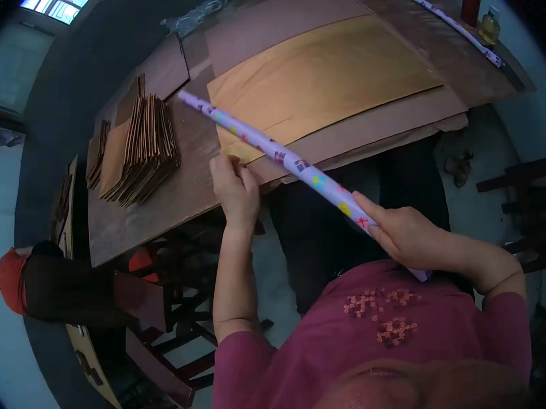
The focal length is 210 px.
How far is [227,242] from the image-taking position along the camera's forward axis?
357 millimetres

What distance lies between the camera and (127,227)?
0.533m

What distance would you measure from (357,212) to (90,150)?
1095 mm

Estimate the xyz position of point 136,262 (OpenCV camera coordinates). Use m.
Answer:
(-0.623, 0.258, 0.783)

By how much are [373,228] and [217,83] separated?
1.635ft

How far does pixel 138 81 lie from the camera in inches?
25.20

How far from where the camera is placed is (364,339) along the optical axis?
208mm

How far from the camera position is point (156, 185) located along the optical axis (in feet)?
1.614

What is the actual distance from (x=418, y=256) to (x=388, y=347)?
4.60 inches

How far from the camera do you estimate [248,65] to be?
0.441 metres

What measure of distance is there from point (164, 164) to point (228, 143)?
0.171 meters

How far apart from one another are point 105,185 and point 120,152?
0.318 ft

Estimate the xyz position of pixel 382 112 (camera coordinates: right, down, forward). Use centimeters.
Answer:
(20.2, -17.2, 32.1)

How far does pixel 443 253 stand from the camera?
19.1cm

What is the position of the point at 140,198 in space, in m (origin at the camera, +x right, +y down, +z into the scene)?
(-0.373, -0.023, 0.509)

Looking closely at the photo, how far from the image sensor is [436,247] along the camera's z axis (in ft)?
0.648

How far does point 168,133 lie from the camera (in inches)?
19.18
